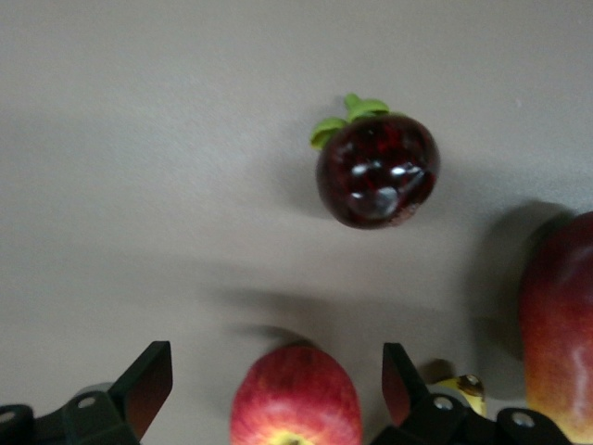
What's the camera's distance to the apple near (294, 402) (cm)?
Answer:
17.4
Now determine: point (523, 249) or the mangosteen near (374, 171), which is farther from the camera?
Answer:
point (523, 249)
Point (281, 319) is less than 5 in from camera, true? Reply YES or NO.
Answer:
NO
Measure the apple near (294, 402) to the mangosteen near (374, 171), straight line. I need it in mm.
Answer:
118
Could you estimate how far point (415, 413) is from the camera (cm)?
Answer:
10.0
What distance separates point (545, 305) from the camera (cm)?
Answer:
17.6
